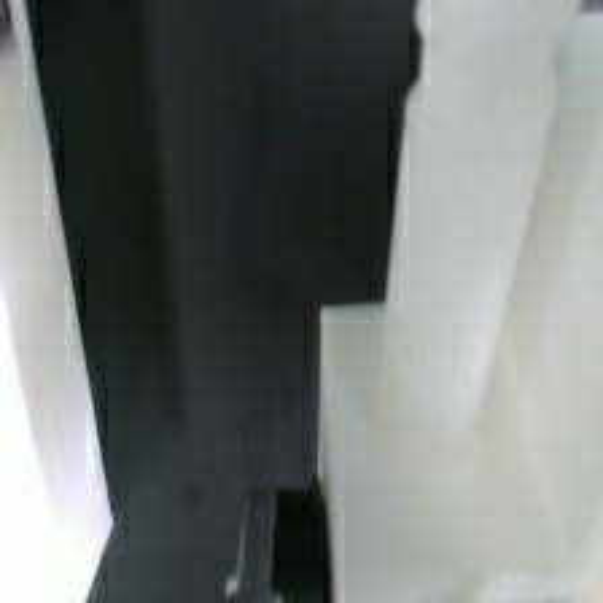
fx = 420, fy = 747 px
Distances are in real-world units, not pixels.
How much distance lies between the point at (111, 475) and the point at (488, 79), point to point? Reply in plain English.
Around 15.3cm, point to point.
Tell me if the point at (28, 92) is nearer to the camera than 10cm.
No.
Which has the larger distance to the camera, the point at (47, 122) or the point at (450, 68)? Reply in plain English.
The point at (47, 122) is more distant.
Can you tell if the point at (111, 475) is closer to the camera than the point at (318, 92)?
No.
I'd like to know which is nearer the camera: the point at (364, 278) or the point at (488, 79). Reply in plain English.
It looks like the point at (488, 79) is nearer.
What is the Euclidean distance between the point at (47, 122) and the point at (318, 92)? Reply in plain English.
Somewhere around 8.8cm.
